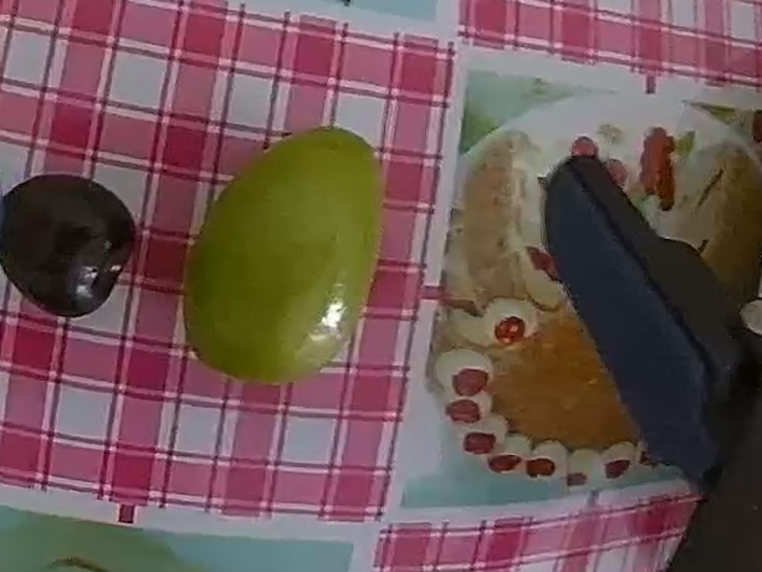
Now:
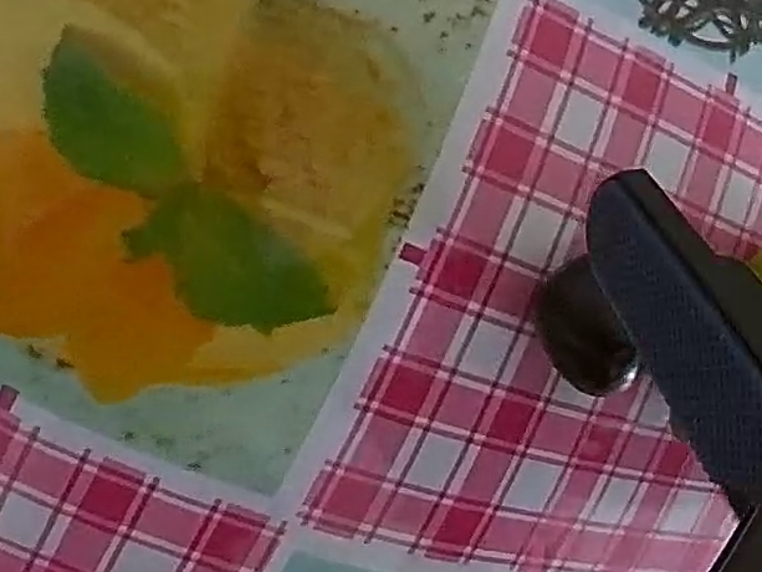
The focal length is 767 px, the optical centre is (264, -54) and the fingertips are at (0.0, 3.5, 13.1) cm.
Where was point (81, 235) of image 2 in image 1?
out of view
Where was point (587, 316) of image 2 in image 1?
[24, 241]
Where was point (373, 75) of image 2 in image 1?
out of view
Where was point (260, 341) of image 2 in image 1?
out of view
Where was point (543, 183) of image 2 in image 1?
[0, 120]
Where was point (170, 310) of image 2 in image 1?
out of view
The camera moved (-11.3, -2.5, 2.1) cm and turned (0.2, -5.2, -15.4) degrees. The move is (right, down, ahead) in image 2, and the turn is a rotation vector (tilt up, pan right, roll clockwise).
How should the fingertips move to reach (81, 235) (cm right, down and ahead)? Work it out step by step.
In image 1: out of view, so can't triangulate
Depth by eye ≈ 13.3 cm
Right of the camera ≈ -3.4 cm
Down from the camera ≈ 5.4 cm
From the fingertips = (right, down, depth) − fingertips = (-3.4, 5.4, 13.3) − (0.0, 3.5, 13.1) = (-3.4, 1.9, 0.2) cm
Would the fingertips close on that exact spot? no
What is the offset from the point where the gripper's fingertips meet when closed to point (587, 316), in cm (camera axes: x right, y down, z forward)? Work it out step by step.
In image 1: (24, 241)
Lens distortion: too large to triangulate
Depth by eye ≈ 12.5 cm
Right of the camera ≈ 6.2 cm
Down from the camera ≈ 7.1 cm
From the fingertips = (right, down, depth) − fingertips = (6.2, 7.1, 12.5) − (0.0, 3.5, 13.1) = (6.2, 3.6, -0.6) cm
Would the fingertips close on that exact spot? no
